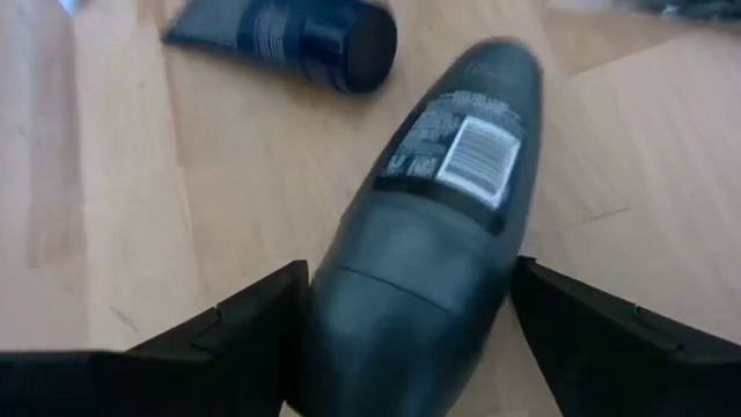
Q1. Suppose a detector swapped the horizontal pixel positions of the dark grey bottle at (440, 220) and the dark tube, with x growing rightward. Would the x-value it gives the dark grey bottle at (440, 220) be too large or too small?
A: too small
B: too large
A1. A: too small

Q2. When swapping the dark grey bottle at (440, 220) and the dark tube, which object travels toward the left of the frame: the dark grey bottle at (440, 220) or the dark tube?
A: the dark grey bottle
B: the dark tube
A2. A: the dark grey bottle

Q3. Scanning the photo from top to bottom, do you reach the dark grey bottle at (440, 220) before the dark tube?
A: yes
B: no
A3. B: no

